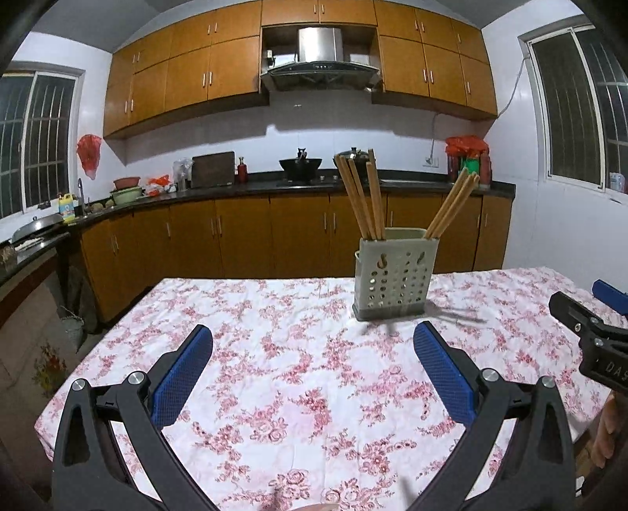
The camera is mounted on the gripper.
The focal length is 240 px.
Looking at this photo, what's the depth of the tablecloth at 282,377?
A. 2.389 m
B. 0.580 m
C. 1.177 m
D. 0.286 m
D

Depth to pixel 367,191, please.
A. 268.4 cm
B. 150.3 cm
B

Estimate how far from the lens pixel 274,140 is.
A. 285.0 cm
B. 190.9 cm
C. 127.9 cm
B

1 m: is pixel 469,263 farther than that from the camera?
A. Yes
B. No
A

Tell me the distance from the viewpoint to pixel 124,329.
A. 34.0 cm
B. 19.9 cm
A

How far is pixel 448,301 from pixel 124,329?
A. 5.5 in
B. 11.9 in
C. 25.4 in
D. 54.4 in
C

